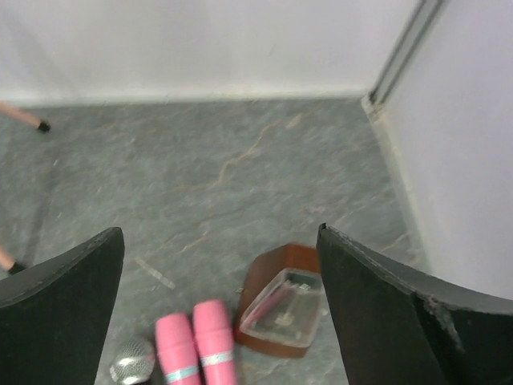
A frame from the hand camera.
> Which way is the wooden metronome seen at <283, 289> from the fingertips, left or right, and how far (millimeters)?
Right by 50 mm.
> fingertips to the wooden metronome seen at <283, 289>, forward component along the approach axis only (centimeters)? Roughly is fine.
4 cm.
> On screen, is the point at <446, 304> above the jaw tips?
No.
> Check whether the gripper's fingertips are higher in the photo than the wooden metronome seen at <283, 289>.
Yes.
